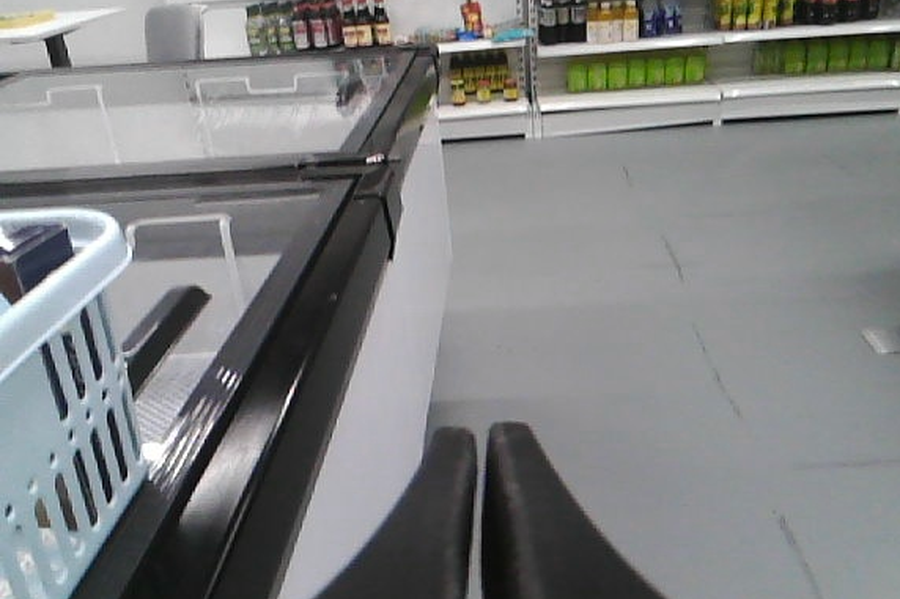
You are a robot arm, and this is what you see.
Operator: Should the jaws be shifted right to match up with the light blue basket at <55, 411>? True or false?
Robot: False
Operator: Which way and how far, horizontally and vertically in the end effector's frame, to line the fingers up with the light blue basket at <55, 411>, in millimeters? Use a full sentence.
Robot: The gripper should go 185 millimeters to the left and 107 millimeters down.
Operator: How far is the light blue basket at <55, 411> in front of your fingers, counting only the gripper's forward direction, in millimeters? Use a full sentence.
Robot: The approach-axis offset between the TCP and the light blue basket at <55, 411> is 201 millimeters.
